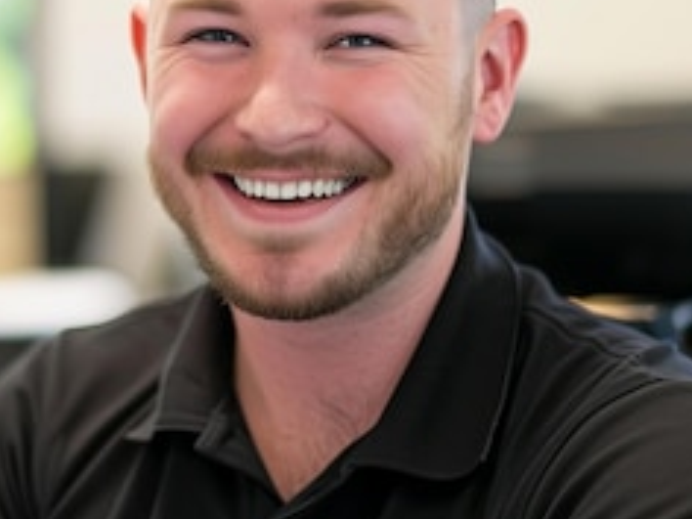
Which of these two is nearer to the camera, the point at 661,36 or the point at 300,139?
the point at 300,139

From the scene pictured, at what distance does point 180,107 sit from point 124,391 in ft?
0.87

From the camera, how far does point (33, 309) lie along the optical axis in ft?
8.35

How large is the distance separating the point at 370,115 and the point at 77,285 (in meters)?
1.73

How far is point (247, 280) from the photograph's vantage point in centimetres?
97

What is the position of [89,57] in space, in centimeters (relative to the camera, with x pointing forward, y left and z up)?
(439, 59, 47)

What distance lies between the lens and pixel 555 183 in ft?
4.54

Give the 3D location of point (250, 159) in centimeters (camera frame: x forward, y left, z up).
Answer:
(93, 5, 5)

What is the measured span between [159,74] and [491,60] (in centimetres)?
17

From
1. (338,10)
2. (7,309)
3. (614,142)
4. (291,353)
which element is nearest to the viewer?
(338,10)

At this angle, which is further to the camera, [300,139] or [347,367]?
[347,367]

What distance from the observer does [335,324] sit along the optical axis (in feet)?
3.57

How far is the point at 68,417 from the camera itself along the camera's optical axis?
1.16m

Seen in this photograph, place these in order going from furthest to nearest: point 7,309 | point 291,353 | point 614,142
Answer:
point 7,309, point 614,142, point 291,353

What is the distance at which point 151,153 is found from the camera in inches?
38.9

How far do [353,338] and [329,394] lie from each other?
3cm

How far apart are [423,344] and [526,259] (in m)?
0.25

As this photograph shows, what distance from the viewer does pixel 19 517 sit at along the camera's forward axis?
1.14 m

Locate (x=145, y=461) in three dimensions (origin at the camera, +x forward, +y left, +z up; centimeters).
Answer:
(111, 12, -12)

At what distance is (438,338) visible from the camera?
1094 millimetres

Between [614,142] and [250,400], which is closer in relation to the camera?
[250,400]

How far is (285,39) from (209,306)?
0.28 meters

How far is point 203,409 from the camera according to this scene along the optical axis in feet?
3.64
